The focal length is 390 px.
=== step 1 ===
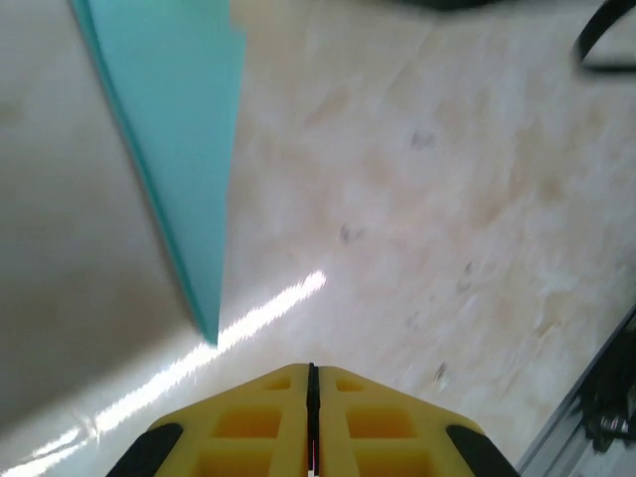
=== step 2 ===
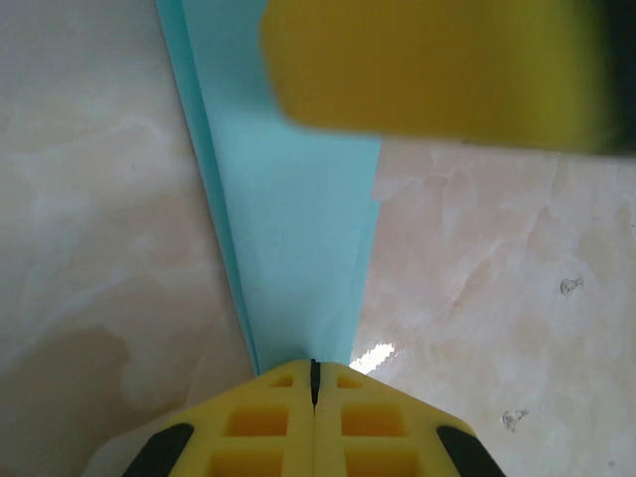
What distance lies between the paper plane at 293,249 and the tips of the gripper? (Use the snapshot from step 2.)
Around 0.033 m to the paper plane at 293,249.
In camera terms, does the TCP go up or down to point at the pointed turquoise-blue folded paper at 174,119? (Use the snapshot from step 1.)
Direction: up.
